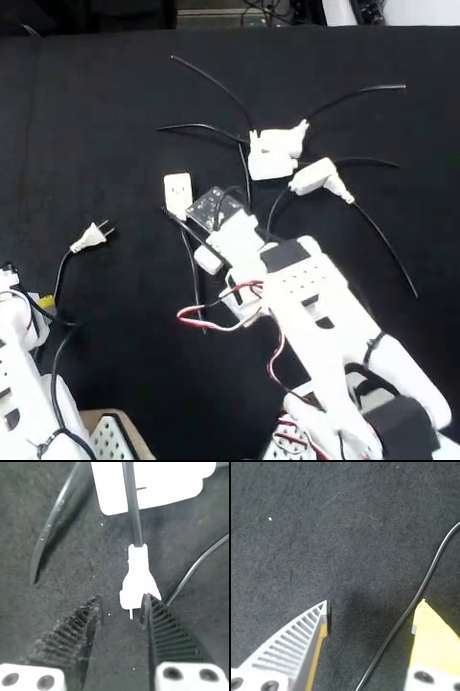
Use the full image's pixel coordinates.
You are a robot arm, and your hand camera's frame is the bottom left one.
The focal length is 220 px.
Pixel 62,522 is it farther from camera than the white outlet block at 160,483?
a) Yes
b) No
a
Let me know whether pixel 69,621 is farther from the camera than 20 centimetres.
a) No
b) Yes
a
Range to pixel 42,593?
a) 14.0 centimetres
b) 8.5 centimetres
a
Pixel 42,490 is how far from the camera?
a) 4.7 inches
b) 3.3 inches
a
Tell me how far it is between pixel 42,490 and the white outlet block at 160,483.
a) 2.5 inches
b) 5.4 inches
a
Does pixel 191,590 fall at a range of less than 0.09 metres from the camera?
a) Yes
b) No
b
